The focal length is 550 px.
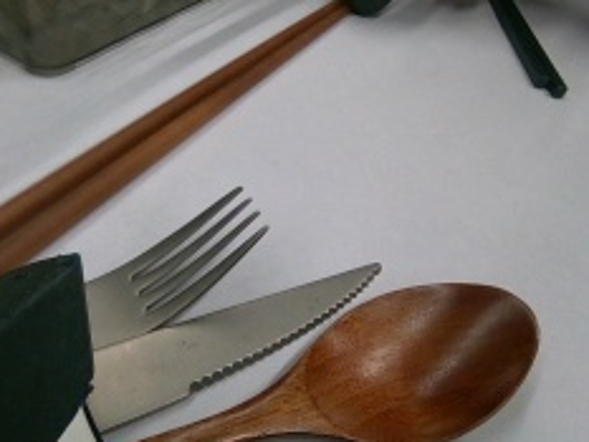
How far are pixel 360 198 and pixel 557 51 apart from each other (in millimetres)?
184

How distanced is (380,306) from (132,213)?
0.082 m

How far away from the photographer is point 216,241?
0.172 meters

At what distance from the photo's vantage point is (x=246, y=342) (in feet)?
0.479

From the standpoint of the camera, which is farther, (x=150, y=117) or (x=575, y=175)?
(x=575, y=175)

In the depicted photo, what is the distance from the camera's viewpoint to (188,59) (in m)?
0.236

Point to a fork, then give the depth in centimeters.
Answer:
[175, 258], 16.3 centimeters

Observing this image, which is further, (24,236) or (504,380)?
(24,236)

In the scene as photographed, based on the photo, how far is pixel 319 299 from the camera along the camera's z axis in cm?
16.0

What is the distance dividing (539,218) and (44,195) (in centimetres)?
17.2

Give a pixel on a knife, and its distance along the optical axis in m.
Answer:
(238,339), 0.146 m

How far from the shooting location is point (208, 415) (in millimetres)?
131

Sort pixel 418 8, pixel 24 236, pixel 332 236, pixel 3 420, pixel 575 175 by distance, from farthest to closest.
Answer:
1. pixel 418 8
2. pixel 575 175
3. pixel 332 236
4. pixel 24 236
5. pixel 3 420

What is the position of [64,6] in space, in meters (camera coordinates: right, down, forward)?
(-0.084, -0.078, 0.202)

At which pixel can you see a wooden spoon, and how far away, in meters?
[403,357], 0.139 meters

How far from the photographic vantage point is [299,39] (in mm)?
263

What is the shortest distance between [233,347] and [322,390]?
0.091 feet

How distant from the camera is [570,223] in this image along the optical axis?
0.204m

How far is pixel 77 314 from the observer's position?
7.9cm

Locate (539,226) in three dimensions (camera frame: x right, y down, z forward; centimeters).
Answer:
(9.1, 0.2, 20.0)
